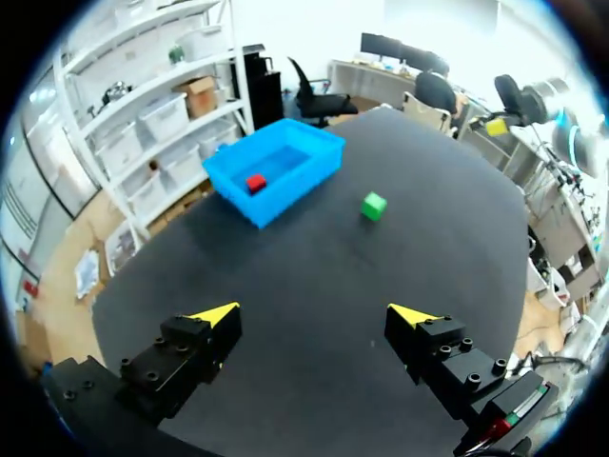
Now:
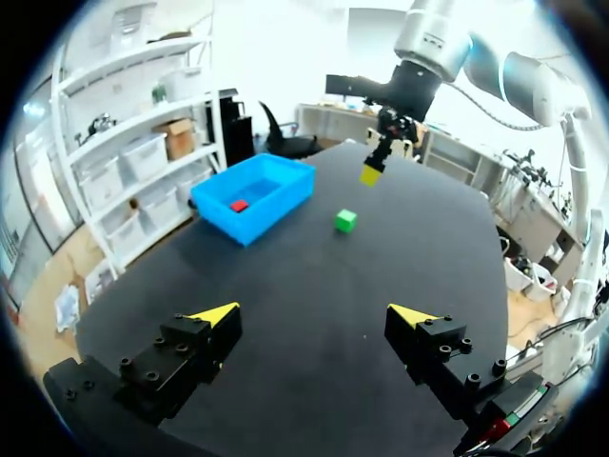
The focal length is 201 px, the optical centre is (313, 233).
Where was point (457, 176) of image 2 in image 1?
[492, 157]
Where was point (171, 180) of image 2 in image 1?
[194, 138]
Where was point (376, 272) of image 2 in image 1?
[397, 273]
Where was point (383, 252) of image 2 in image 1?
[408, 249]
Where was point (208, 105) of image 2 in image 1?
[232, 61]
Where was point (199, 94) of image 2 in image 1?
[221, 52]
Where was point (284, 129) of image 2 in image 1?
[316, 85]
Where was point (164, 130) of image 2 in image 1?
[184, 90]
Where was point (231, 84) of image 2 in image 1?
[257, 39]
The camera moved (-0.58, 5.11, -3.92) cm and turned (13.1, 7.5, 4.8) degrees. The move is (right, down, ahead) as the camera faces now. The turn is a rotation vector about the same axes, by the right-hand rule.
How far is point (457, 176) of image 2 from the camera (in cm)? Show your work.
Match in image 1: (492, 157)
Lens distortion: too large to triangulate
Depth by eye ≈ 226.5 cm
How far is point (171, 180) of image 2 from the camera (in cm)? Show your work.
Match in image 1: (194, 138)
Lens distortion: too large to triangulate
Depth by eye ≈ 123.8 cm
